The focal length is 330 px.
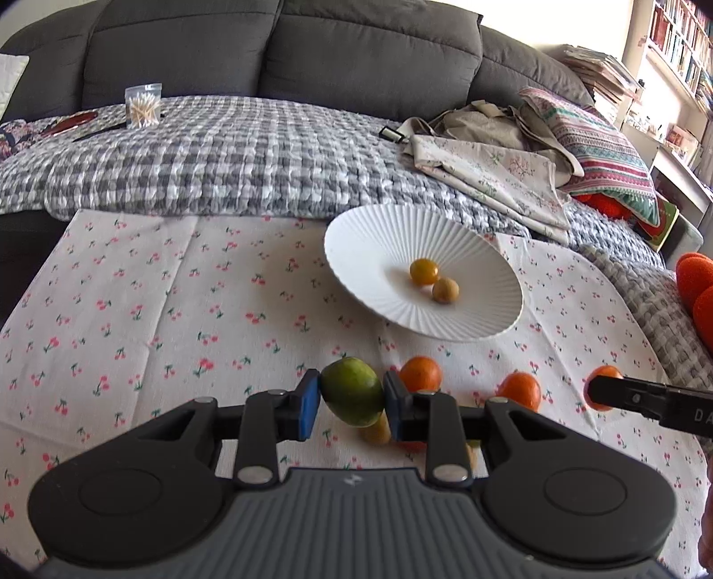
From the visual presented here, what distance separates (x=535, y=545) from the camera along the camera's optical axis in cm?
3.7

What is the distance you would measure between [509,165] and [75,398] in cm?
74.5

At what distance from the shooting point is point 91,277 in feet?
0.890

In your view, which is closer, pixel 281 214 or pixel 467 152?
pixel 281 214

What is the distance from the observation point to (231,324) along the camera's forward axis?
27.3 centimetres

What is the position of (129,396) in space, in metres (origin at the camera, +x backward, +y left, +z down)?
(-0.200, 0.166, 0.072)

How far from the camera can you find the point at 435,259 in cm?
38.4

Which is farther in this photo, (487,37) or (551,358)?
(487,37)

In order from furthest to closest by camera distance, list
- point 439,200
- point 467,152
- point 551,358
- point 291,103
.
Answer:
point 291,103 → point 467,152 → point 439,200 → point 551,358

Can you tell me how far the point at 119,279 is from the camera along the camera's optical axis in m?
0.279

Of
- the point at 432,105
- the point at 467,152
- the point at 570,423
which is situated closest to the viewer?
the point at 570,423

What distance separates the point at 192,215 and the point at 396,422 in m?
0.369

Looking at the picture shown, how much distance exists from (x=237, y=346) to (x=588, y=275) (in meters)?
0.505

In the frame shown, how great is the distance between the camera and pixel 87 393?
0.188 meters

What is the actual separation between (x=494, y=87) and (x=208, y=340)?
1.018 metres

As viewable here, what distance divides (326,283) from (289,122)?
0.407m

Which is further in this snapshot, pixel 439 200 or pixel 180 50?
pixel 180 50

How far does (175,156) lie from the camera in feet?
1.197

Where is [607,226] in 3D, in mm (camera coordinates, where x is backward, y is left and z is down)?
(-578, -584, -167)

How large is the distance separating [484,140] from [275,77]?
0.554 meters

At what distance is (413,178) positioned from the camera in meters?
0.461

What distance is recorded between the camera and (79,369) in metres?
0.199

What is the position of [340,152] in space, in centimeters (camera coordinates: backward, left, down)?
(-45.6, 1.7, -21.5)
